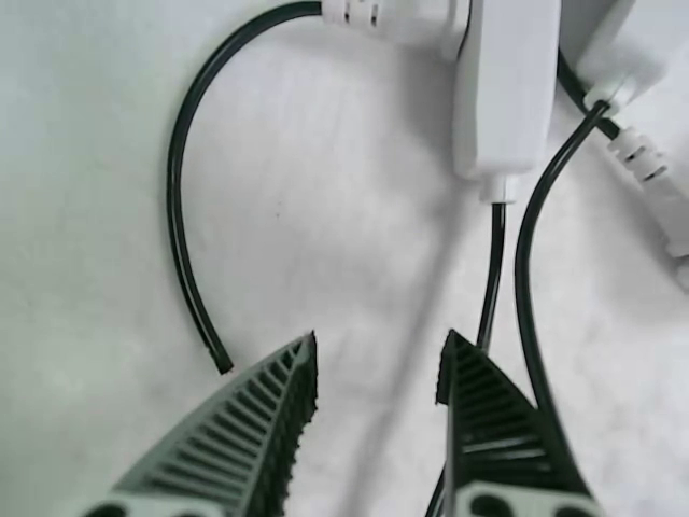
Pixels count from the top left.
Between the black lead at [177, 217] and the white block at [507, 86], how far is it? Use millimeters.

Approximately 102 mm.

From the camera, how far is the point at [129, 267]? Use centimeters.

Approximately 15.7 cm.

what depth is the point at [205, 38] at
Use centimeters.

Approximately 15.1 cm.

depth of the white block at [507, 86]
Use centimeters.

Approximately 12.0 cm.

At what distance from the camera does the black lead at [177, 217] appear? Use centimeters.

Approximately 15.3 cm.

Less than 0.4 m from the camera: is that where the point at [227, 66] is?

Yes.

